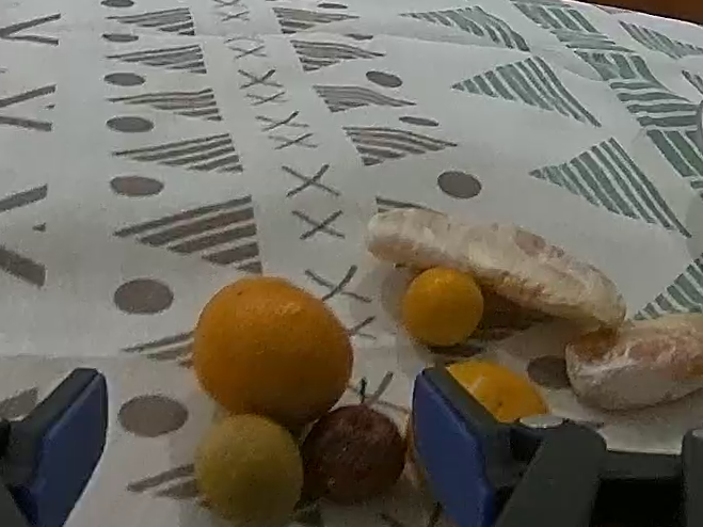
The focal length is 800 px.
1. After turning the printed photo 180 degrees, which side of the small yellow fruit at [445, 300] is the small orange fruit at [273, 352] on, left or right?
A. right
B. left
A. right
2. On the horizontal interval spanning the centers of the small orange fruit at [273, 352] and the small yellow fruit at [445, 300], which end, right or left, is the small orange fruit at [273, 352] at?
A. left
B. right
A. left
